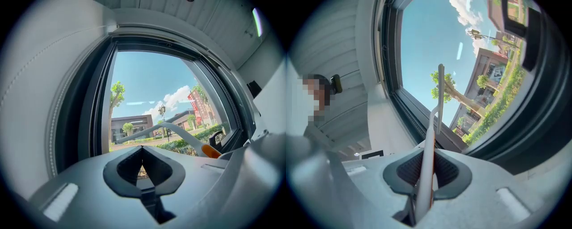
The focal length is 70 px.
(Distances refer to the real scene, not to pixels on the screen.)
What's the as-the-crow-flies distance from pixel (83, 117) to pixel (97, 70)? 15.9 cm
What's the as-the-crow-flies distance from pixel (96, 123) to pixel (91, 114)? 2.3 cm
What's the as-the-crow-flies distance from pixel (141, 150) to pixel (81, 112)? 14.6 cm
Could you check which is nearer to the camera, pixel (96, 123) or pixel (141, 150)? Pixel (141, 150)
